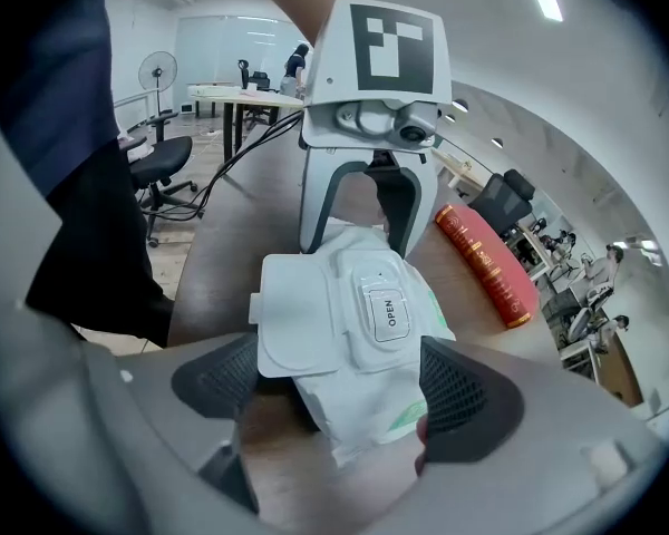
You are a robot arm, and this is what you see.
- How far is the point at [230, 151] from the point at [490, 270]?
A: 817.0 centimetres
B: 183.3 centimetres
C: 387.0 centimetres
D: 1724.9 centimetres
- B
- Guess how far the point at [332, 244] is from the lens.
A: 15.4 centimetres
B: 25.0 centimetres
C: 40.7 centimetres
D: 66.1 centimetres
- A
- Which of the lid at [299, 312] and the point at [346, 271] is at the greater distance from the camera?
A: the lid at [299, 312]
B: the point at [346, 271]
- B
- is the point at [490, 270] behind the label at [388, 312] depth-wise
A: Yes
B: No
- A
